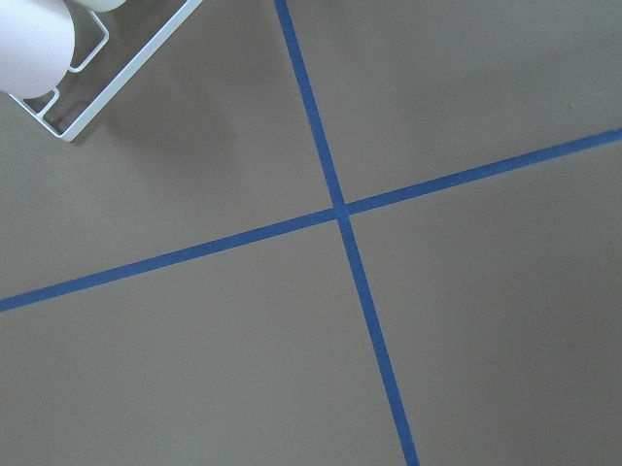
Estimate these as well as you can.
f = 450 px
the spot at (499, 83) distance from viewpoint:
14.6 inches
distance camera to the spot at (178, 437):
14.3 inches
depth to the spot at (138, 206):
14.7 inches
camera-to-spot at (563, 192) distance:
14.3 inches
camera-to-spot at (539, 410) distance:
14.0 inches
